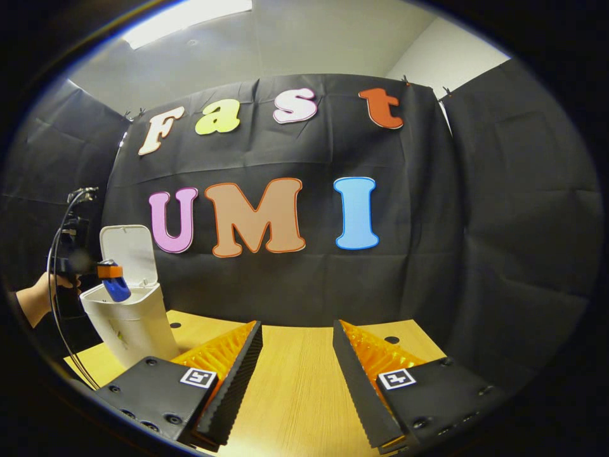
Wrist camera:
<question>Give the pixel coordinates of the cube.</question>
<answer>no cube in view</answer>
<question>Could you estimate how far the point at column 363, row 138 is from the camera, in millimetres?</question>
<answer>about 719 millimeters</answer>
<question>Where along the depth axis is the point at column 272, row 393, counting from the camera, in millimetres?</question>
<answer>about 347 millimeters</answer>
